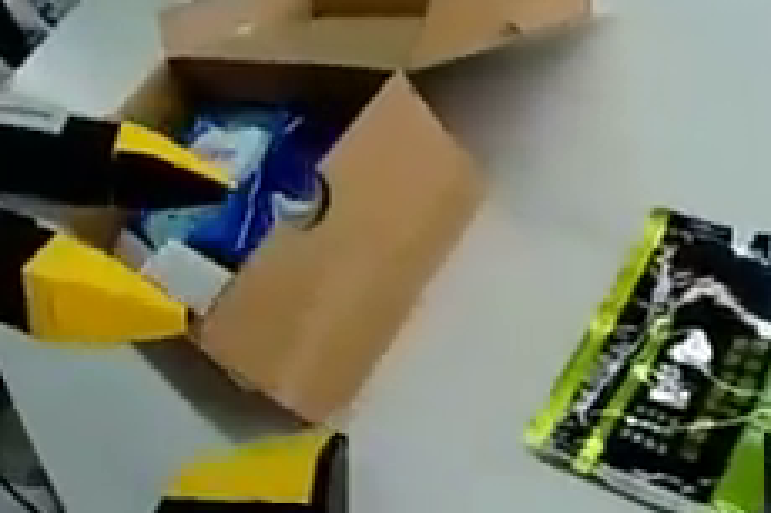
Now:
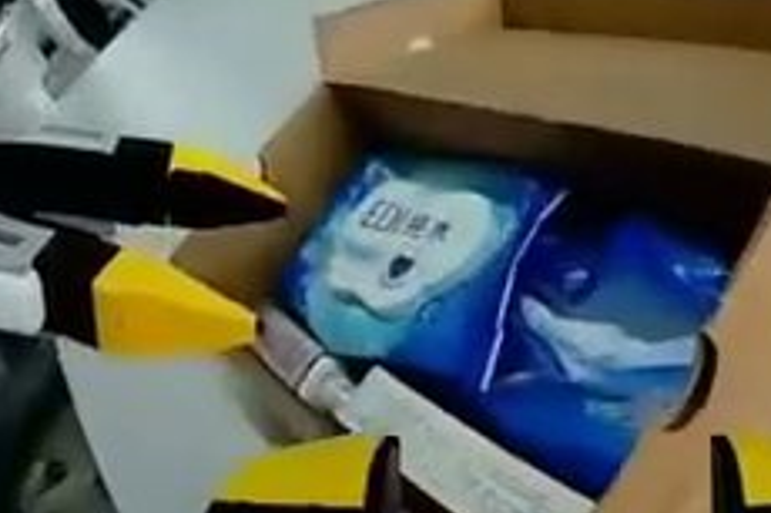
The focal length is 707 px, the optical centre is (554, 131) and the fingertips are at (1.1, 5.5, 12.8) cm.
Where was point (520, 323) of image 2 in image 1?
[266, 207]
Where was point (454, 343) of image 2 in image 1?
[223, 222]
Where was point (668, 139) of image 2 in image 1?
[345, 68]
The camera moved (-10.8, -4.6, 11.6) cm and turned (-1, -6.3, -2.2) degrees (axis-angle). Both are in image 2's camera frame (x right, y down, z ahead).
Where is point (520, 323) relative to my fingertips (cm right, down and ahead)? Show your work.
Same point in image 1: (266, 207)
Lens distortion: too large to triangulate
Estimated depth ~ 27.1 cm
Right of the camera ~ -1.4 cm
Down from the camera ~ 7.6 cm
Offset = (right, down, depth) - fingertips = (-1.4, 7.6, 27.1) - (1.1, 5.5, 12.8) = (-2.5, 2.1, 14.3) cm
Is that point where the fingertips would close? no
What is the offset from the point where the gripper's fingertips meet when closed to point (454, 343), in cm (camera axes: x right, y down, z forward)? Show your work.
Same point in image 1: (223, 222)
Lens distortion: significant, but it mostly cancels in the depth
With the camera's turn undone = (223, 222) rotated by (1, 6.3, 2.2) degrees = (311, 195)
Disparity in y = 195 - 343 = -148 px
Pixels from centre = 195 - 131 = 64 px
Depth = (focal length * move down - pixels from centre * move ahead) / disparity = (707 * (-4.6) - 64 * 11.6) / (-148) = (-3252.2 - 742.4) / (-148) = -3994.6 / (-148) = 27.0 cm
Right of the camera ~ -4.0 cm
Down from the camera ~ 8.4 cm
Offset = (right, down, depth) - fingertips = (-4.0, 8.4, 27.0) - (1.1, 5.5, 12.8) = (-5.1, 2.9, 14.2) cm
Is that point where the fingertips would close? no
